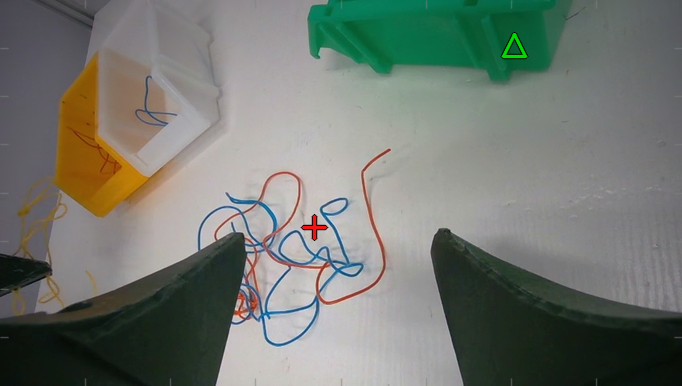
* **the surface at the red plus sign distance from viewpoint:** 29.0 cm
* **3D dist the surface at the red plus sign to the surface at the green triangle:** 18.9 cm
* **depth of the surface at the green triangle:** 18.6 cm
